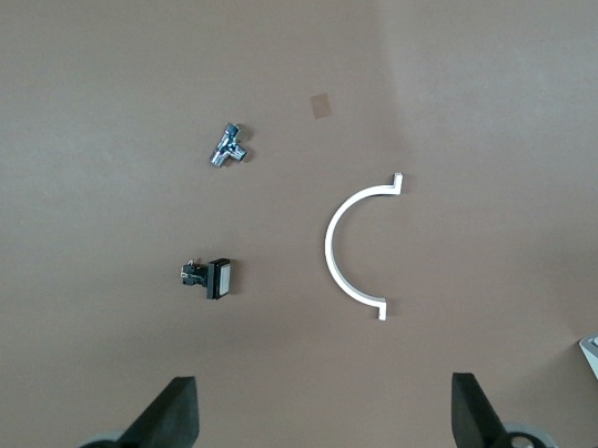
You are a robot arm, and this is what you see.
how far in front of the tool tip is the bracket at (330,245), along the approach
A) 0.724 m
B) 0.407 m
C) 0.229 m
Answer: B)
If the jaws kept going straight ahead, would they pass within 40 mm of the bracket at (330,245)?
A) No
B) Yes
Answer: B)
